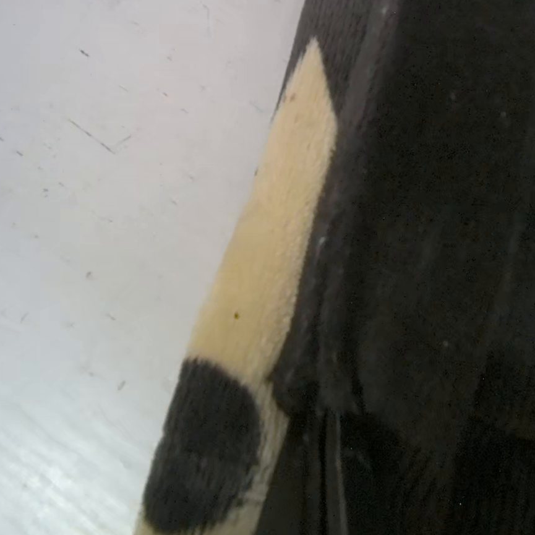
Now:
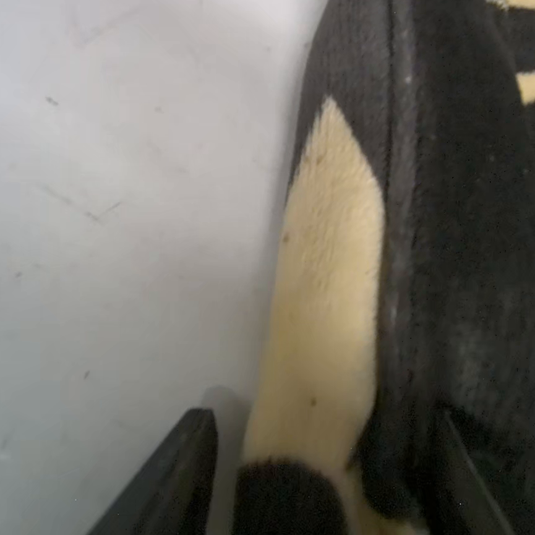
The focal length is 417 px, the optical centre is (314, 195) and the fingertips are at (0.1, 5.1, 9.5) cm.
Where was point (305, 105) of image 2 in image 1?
[295, 48]
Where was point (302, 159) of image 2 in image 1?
[282, 98]
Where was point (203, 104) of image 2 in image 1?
[209, 53]
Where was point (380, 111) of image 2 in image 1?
[352, 46]
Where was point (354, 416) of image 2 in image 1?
[277, 335]
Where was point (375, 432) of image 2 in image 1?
[288, 354]
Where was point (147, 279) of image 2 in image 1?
[146, 201]
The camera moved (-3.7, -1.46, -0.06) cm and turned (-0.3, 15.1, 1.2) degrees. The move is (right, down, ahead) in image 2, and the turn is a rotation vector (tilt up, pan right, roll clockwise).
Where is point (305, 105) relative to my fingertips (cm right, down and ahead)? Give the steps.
Same point in image 1: (295, 48)
Lens distortion: small
With the camera's turn undone = (295, 48) rotated by (0.3, -15.1, -1.2) degrees = (177, 40)
Parallax in x = 177 − 305 = -128 px
Pixels from centre = 177 − 314 = -137 px
Depth = (focal length × move right − pixels from centre × move ahead) / parallax = (417 × (-3.7) − (-137) × (-0.06)) / (-128) = (-1542.9 − 8.22) / (-128) = -1551.12 / (-128) = 12.1 cm
Right of the camera ≈ -0.3 cm
Down from the camera ≈ -2.4 cm
Offset = (right, down, depth) − fingertips = (-0.3, -2.4, 12.1) − (0.1, 5.1, 9.5) = (-0.4, -7.5, 2.6) cm
Would the fingertips close on that exact spot? no
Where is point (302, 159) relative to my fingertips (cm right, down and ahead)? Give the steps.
Same point in image 1: (282, 98)
Lens distortion: small
With the camera's turn undone = (282, 98) rotated by (0.3, -15.1, -1.2) degrees = (164, 92)
Parallax in x = 164 − 302 = -138 px
Pixels from centre = 164 − 314 = -150 px
Depth = (focal length × move right − pixels from centre × move ahead) / parallax = (417 × (-3.7) − (-150) × (-0.06)) / (-138) = (-1542.9 − 9) / (-138) = -1551.9 / (-138) = 11.2 cm
Right of the camera = (x − centre x) × depth / focal length = (302 − 314) × 11.2 / 417 = -0.3 cm
Down from the camera = (y − centre y) × depth / focal length = (159 − 195) × 11.2 / 417 = -1.0 cm
Offset = (right, down, depth) − fingertips = (-0.3, -1.0, 11.2) − (0.1, 5.1, 9.5) = (-0.4, -6.1, 1.7) cm
Would the fingertips close on that exact spot? no
